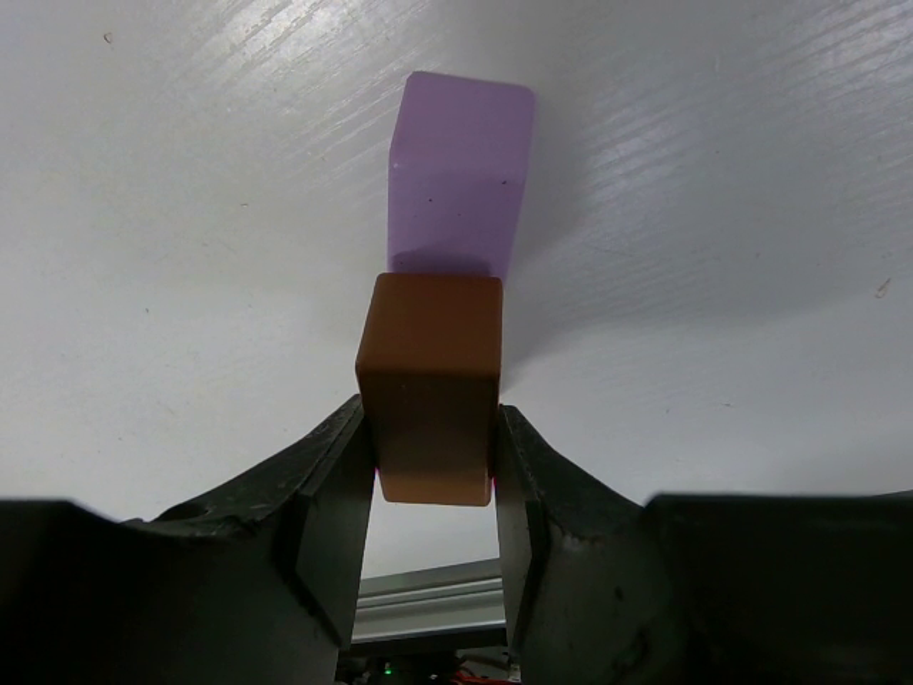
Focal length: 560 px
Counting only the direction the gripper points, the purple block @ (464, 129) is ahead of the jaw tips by 3 cm.
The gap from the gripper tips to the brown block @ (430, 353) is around 4 cm.
